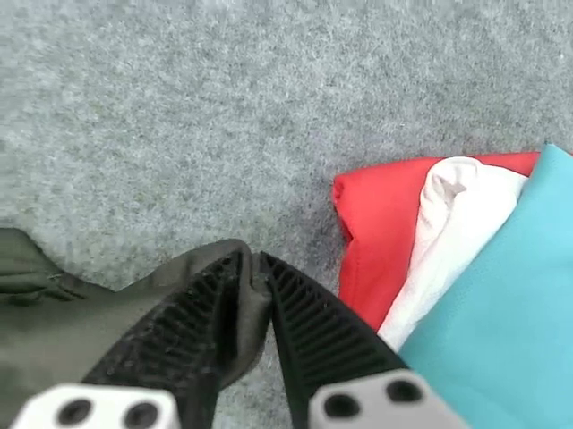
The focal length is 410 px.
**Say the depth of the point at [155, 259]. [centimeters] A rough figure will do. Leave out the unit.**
16

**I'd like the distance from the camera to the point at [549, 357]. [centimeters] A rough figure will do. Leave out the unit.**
14

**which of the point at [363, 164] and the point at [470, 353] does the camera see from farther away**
point at [363, 164]

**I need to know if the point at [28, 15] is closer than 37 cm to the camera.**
Yes

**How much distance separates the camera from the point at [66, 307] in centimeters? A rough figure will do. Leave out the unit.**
14

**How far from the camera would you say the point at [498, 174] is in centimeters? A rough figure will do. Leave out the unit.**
15

